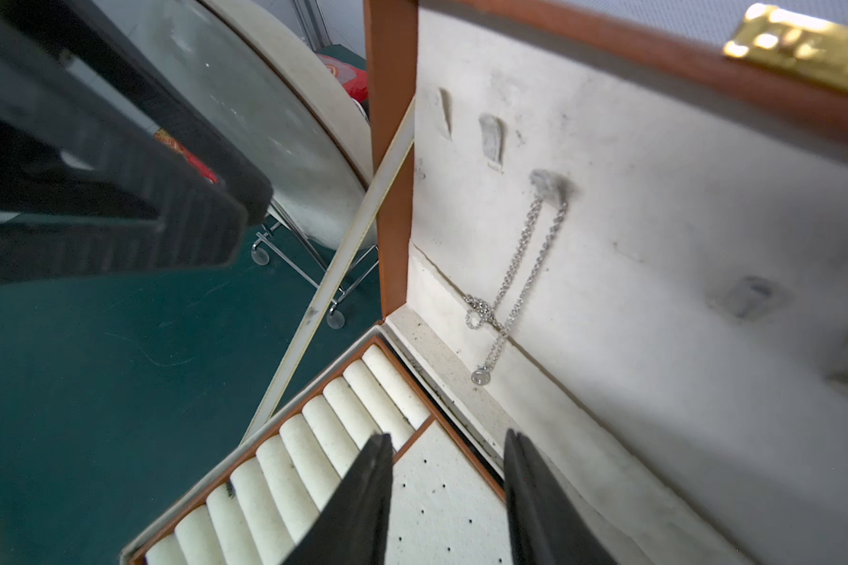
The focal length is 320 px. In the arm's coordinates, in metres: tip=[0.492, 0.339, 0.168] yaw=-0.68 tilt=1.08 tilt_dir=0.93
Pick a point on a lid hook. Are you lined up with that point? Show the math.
Lid hook: at (547, 184)
Spot straight below the gripper: (452, 482)
Gap right in the picture ≈ 0.036 m
Gap up in the picture ≈ 0.068 m
Picture right, in the arm's axes = (cos(yaw), sin(yaw)) = (cos(-0.68), sin(-0.68)) = (0.778, -0.629)
Picture up, in the arm's axes = (-sin(yaw), cos(yaw)) = (0.629, 0.778)
Move = gap right * picture right + gap up * picture up = 0.036 * (0.778, -0.629) + 0.068 * (0.629, 0.778) = (0.071, 0.030) m
Target = tip + move = (0.492, 0.339) + (0.071, 0.030) = (0.563, 0.369) m
Distance to move = sqrt(0.071^2 + 0.030^2) = 0.077 m
Lined up (within 0.02 m)? 0.077 >= 0.02, so no
